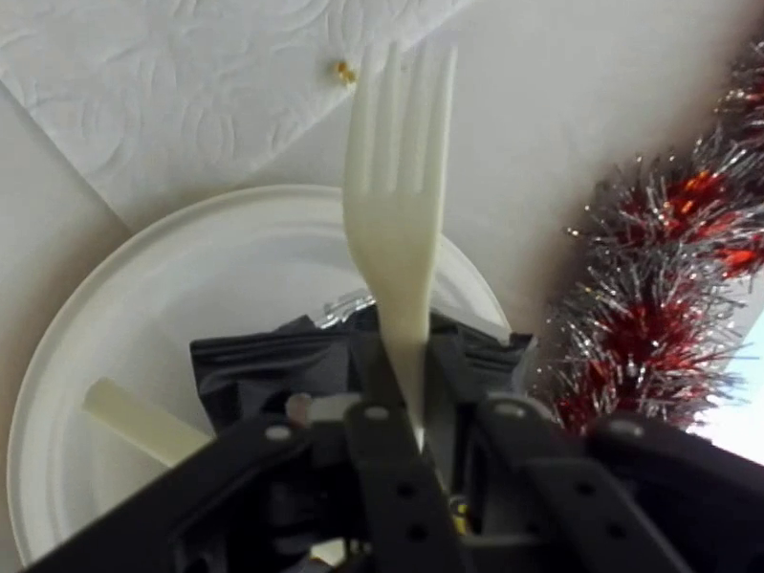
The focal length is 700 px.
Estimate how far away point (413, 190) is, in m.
0.175
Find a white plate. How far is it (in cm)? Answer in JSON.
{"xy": [160, 317], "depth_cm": 28.0}
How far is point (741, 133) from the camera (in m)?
0.342
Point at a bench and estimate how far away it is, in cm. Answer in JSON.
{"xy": [524, 146], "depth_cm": 32.4}
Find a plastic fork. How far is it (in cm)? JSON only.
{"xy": [400, 222], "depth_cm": 17.6}
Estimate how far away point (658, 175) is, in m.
0.346
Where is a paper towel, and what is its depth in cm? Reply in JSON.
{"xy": [197, 60], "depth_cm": 27.2}
